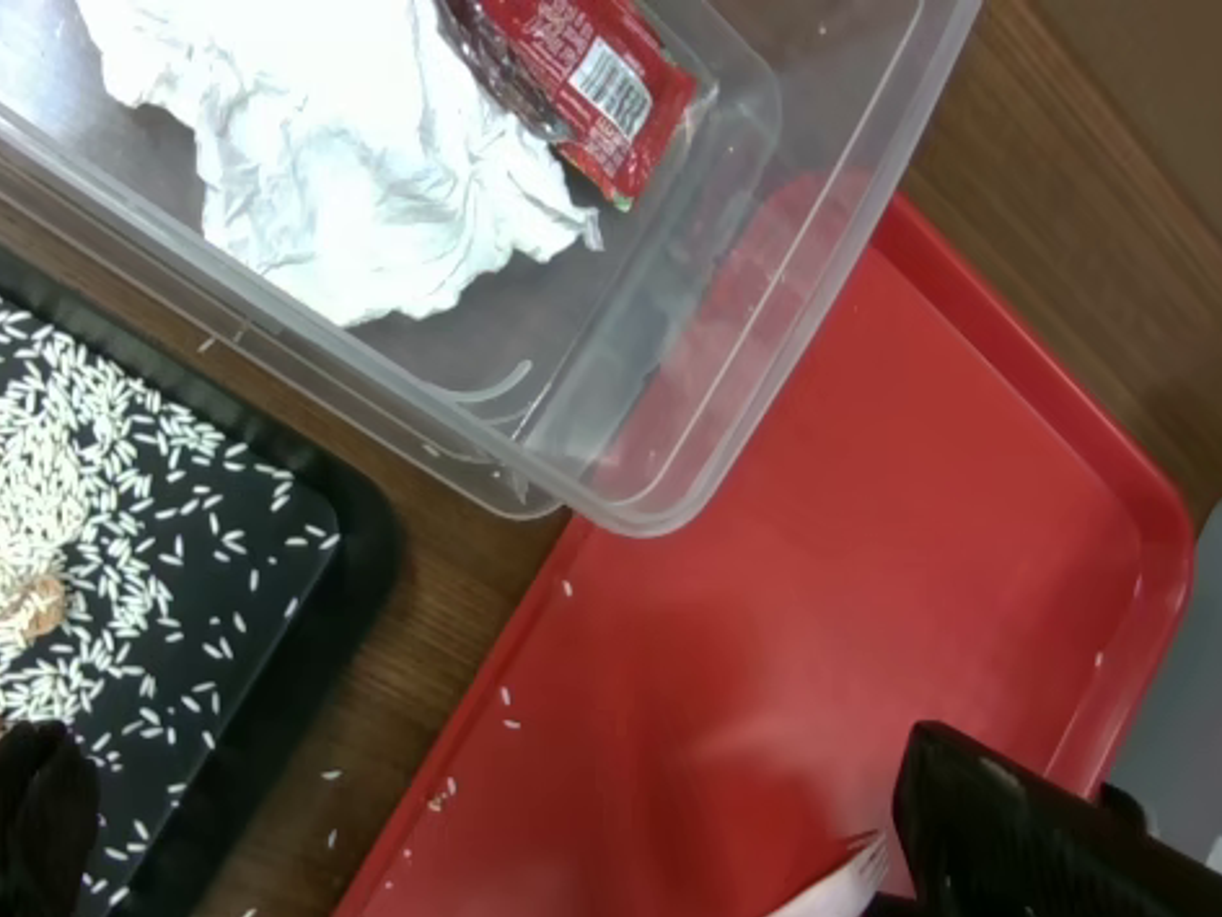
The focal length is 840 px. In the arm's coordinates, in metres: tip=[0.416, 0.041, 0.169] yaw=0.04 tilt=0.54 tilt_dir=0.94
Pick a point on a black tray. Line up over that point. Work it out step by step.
Black tray: at (335, 581)
Going straight down, the gripper lands at: (293, 552)
Offset right in the picture ~ 0.013 m
Offset up in the picture ~ -0.010 m
Picture right, in the arm's axes = (cos(yaw), sin(yaw)) = (cos(0.04), sin(0.04)) = (0.999, 0.040)
Picture up, in the arm's axes = (-sin(yaw), cos(yaw)) = (-0.040, 0.999)
Move = offset right * picture right + offset up * picture up = 0.013 * (0.999, 0.040) + (-0.010) * (-0.040, 0.999) = (0.013, -0.009) m
Goal = tip + move = (0.416, 0.041) + (0.013, -0.009) = (0.429, 0.032) m
Length of the move = sqrt(0.013**2 + (-0.009)**2) = 0.016 m
Lined up already (within 0.02 m)? 0.016 < 0.02, so yes
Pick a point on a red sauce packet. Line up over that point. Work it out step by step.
Red sauce packet: at (617, 89)
Going straight down, the gripper lands at: (293, 552)
Offset right in the picture ~ 0.099 m
Offset up in the picture ~ 0.149 m
Picture right, in the arm's axes = (cos(yaw), sin(yaw)) = (cos(0.04), sin(0.04)) = (0.999, 0.040)
Picture up, in the arm's axes = (-sin(yaw), cos(yaw)) = (-0.040, 0.999)
Move = offset right * picture right + offset up * picture up = 0.099 * (0.999, 0.040) + 0.149 * (-0.040, 0.999) = (0.093, 0.153) m
Goal = tip + move = (0.416, 0.041) + (0.093, 0.153) = (0.509, 0.194) m
Length of the move = sqrt(0.093**2 + 0.153**2) = 0.179 m
Lined up already (within 0.02 m)? 0.179 >= 0.02, so no
